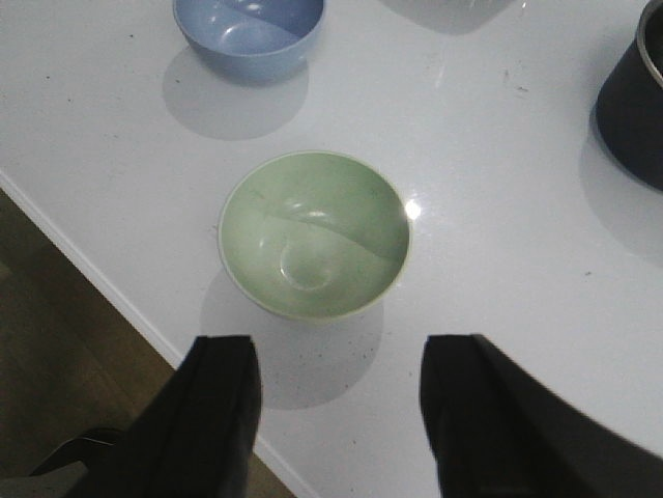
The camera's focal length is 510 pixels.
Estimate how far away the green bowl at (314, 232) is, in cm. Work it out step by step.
Real span ≈ 12.5 cm
Opposite edges: (251, 298), (376, 173)
Span in the image = √((376 − 251)² + (298 − 173)²) = 177 px
Distance = focal length × real span ÷ span in the image = 510 × 12.5 ÷ 177 = 36.0 cm
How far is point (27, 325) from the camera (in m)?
1.113
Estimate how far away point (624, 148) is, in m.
0.443
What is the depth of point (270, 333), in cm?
37.4
